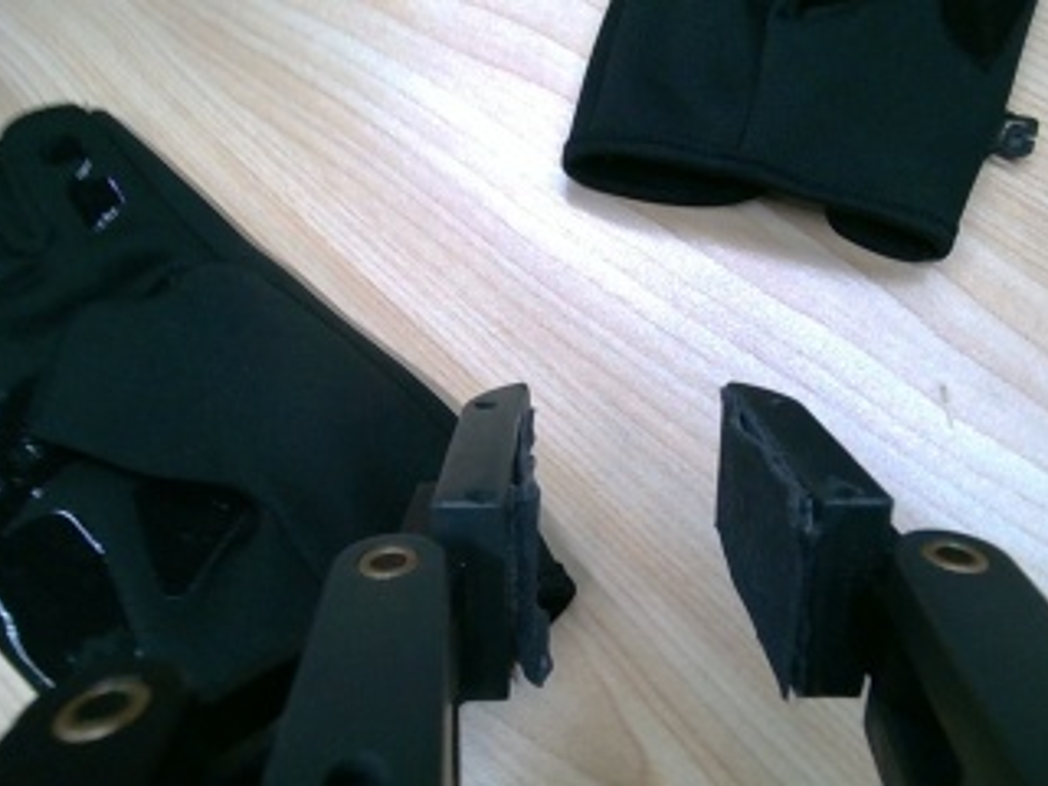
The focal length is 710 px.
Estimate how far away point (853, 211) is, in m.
0.16
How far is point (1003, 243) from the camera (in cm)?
16.6
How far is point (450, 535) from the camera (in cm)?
7.2
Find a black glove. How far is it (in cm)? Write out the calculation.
Position in the image: (823, 103)
Endpoints: (571, 131), (1033, 131)
Apparent size = 1033 − 571 = 462 px
True size ≈ 11.1 cm
Depth = focal length × true size ÷ apparent size = 710 × 11.1 ÷ 462 = 17.1 cm
